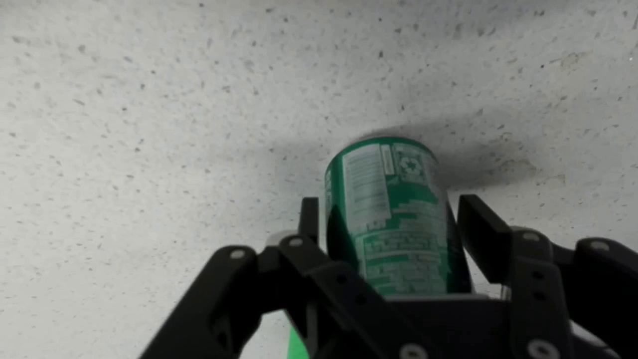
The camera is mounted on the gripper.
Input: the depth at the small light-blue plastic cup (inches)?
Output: I can't find the small light-blue plastic cup in this picture.
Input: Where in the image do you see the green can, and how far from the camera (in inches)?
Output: column 398, row 234, 5.2 inches
